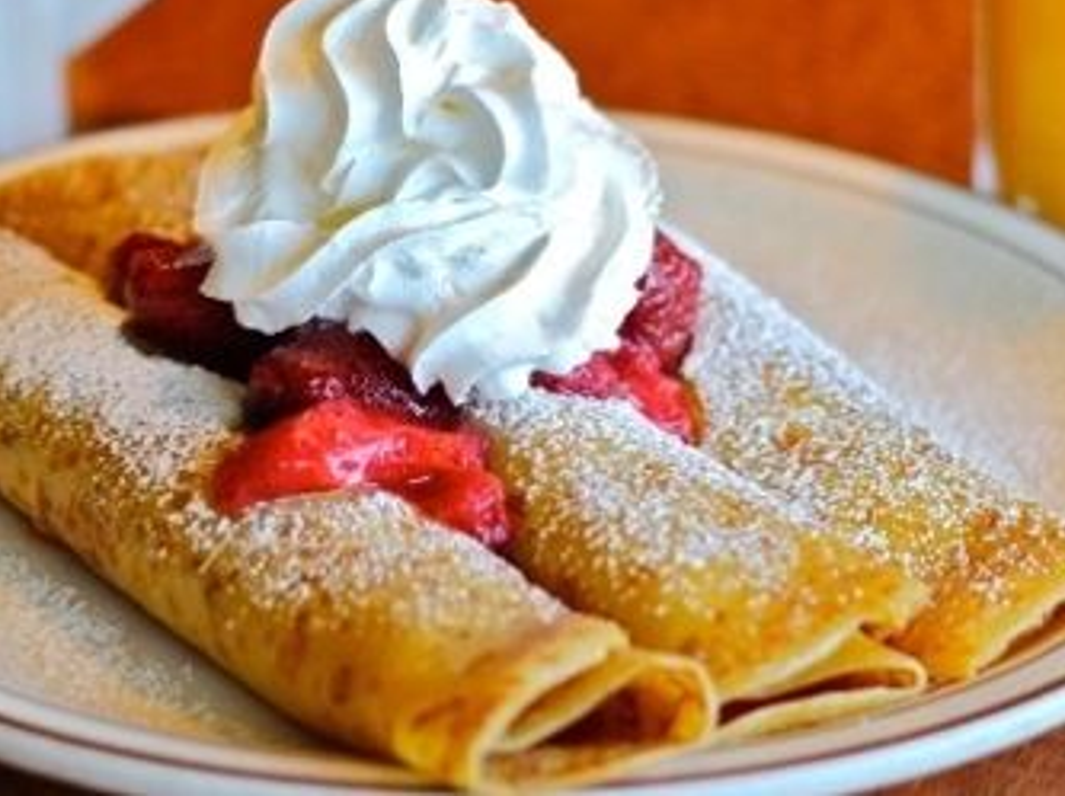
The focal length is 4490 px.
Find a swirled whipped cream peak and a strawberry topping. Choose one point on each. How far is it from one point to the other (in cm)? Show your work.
Swirled whipped cream peak: pixel (426, 180), depth ~ 69.6 cm
Strawberry topping: pixel (378, 401), depth ~ 68.1 cm
Offset in the image plane ~ 3.5 cm
Depth offset = 69.6 - 68.1 = 1.5 cm
Total distance = sqrt(offset in the image plane**2 + depth offset**2) = sqrt(3.5**2 + 1.5**2) = 3.8 cm
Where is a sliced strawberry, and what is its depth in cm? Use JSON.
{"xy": [369, 461], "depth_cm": 66.3}
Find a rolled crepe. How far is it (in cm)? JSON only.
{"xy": [606, 506], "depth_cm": 65.4}
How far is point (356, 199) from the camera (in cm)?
69.5
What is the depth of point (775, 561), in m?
0.64
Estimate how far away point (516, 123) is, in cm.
69.7
